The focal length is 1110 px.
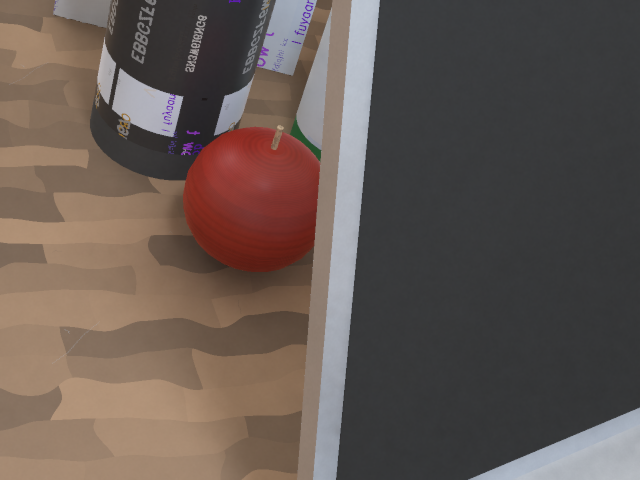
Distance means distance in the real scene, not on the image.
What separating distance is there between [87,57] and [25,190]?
103 mm

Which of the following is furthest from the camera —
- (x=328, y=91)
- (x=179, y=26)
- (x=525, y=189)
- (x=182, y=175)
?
(x=182, y=175)

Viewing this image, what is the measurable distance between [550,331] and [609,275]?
30 mm

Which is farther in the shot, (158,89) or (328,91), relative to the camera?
(158,89)

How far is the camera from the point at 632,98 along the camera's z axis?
1.176 feet

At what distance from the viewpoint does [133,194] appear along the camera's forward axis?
474mm

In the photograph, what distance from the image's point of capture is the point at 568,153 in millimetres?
350

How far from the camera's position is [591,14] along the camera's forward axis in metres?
0.331

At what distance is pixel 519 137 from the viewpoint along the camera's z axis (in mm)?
333

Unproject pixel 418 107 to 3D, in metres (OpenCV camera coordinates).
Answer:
(0.027, -0.036, 0.304)

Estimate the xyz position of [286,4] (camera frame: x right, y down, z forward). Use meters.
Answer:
(-0.016, -0.115, 0.544)

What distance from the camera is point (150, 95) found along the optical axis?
458 mm

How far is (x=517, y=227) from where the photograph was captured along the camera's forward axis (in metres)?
0.349

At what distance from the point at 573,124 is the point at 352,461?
0.410ft

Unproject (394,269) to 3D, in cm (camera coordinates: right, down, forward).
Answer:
(2.2, 0.9, 32.3)

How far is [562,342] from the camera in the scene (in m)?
0.387

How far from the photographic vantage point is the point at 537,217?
1.158ft

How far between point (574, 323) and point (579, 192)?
0.052m

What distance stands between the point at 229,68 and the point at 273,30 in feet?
0.348

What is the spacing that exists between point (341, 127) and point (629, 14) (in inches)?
4.33

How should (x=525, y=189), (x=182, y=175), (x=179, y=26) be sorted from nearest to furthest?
(x=525, y=189) < (x=179, y=26) < (x=182, y=175)

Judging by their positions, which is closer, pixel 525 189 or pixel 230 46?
pixel 525 189
